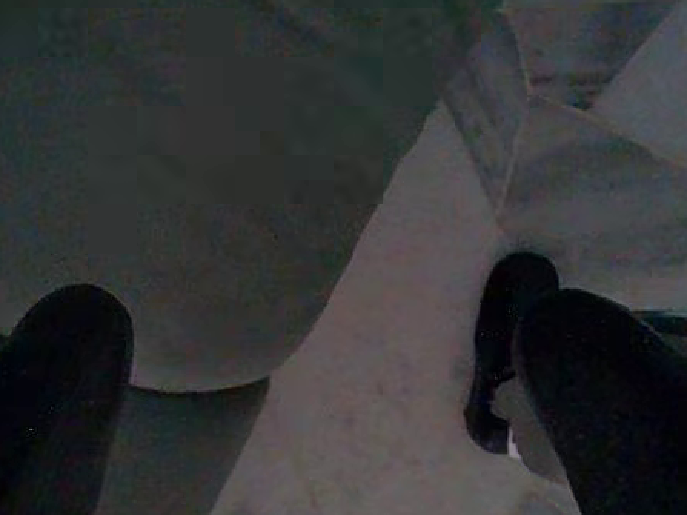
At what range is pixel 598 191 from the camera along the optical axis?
640 mm

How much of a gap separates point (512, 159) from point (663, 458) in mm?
602

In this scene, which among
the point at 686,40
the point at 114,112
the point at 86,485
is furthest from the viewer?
the point at 686,40

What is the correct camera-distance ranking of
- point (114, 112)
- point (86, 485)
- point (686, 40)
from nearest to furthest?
point (86, 485) → point (114, 112) → point (686, 40)

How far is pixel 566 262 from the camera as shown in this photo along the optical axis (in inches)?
25.43

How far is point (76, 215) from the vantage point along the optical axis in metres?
0.237

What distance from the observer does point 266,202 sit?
0.265 m

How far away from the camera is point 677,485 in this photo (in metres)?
0.068

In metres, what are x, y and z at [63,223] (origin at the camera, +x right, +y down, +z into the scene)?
(-0.109, -0.013, 0.237)

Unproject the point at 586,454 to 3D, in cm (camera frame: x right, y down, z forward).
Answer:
(3.2, 2.6, 8.6)

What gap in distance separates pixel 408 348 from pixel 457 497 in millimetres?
168

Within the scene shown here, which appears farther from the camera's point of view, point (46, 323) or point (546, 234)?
point (546, 234)

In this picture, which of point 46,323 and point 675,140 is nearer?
point 46,323

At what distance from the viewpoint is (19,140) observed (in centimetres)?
23.1

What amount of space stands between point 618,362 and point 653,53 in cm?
64.0

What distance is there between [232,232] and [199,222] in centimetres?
1.6

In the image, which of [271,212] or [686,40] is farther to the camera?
[686,40]

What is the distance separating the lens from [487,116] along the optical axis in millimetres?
646

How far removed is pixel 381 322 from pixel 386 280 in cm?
4.4

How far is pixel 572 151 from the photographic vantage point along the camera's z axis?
64.0 cm

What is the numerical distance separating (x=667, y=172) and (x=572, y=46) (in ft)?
0.501

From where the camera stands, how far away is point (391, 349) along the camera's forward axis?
2.178 ft

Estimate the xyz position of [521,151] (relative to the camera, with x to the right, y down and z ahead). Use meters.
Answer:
(0.176, -0.105, 0.644)
